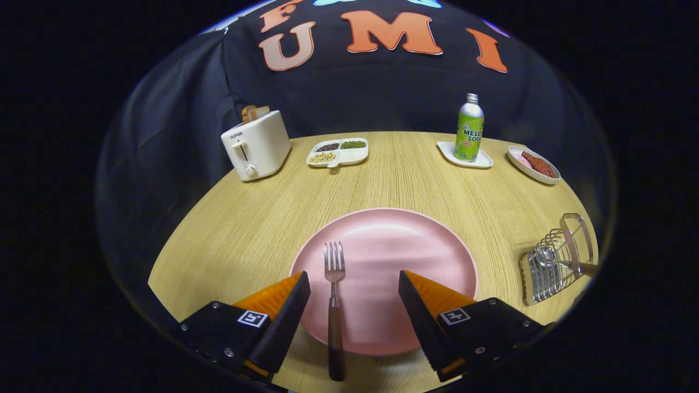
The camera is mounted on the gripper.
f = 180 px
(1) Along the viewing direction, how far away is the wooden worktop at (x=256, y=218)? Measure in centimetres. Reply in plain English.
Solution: The camera sees the wooden worktop at (x=256, y=218) at a depth of 29.3cm.
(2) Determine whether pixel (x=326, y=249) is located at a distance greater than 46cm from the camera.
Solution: no
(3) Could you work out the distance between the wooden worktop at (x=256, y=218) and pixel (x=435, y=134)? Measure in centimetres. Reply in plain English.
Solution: Going straight from the wooden worktop at (x=256, y=218) to pixel (x=435, y=134) covers 61.2cm.
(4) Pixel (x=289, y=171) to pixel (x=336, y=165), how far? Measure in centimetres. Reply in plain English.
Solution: Pixel (x=289, y=171) and pixel (x=336, y=165) sit about 13.2cm from each other.
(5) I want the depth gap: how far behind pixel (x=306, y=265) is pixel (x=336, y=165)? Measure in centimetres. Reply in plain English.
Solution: How much farther pixel (x=336, y=165) is than pixel (x=306, y=265) from the camera: 17.6cm.
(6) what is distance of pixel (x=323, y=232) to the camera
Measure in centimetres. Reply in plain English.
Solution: In camera coordinates, pixel (x=323, y=232) has a depth of 21.4cm.
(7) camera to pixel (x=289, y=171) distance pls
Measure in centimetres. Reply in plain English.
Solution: Pixel (x=289, y=171) appears at a camera distance of 41.6cm.
